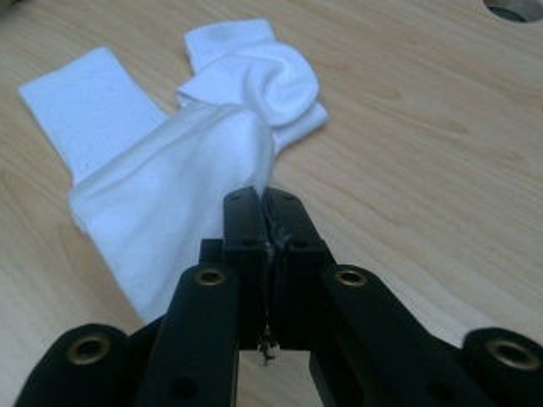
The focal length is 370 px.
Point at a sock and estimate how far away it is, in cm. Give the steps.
Position in the image: (94, 109)
Edge pixels: (48, 136), (135, 83)
Size in pixels = √((135 − 48)² + (136 − 83)²) = 102 px
True size ≈ 7.0 cm
Distance from the camera = focal length × true size / size in pixels = 370 × 7.0 / 102 = 25.4 cm
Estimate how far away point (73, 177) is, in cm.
22.4
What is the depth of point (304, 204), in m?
0.220
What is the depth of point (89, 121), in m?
0.246
